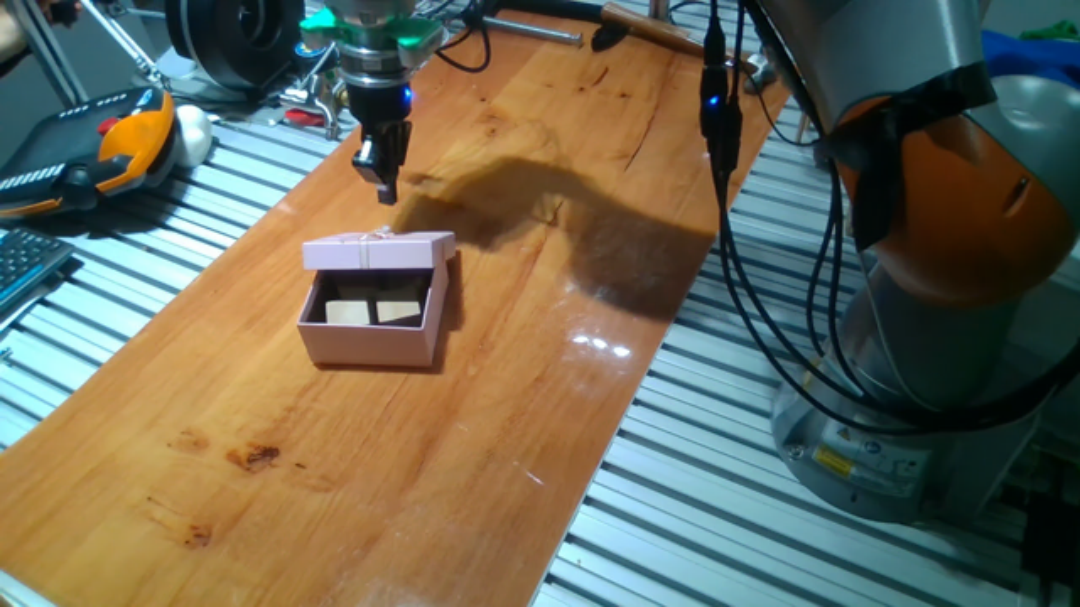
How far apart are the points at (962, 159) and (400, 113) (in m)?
0.624
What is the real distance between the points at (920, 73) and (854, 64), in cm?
4.2
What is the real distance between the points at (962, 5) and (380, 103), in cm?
61.0
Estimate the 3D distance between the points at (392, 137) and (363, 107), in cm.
5.5
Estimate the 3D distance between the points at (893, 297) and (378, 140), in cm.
61.3
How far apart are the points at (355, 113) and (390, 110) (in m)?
0.045
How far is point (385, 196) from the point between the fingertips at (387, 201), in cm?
2.5
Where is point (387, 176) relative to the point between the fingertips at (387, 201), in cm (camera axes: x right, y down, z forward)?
0.9, -2.6, -4.7
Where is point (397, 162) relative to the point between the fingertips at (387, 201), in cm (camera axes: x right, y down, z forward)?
1.8, -4.6, -2.6
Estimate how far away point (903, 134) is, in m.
0.502
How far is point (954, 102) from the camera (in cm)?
48.7
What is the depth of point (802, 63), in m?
0.557
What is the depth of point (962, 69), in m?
0.487
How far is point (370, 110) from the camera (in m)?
0.903
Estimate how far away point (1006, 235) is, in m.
0.487
